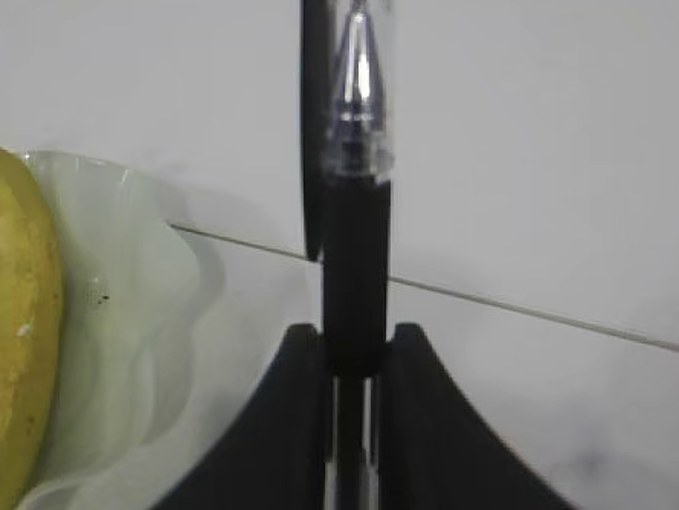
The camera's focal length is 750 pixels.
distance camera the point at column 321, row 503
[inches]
3.8 in from the camera.
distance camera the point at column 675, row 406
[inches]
12.5 in from the camera.
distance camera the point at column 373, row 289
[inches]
4.4 in from the camera.
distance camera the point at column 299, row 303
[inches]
15.1 in from the camera.
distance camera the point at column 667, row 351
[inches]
13.1 in from the camera.
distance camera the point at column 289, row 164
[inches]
17.5 in from the camera.
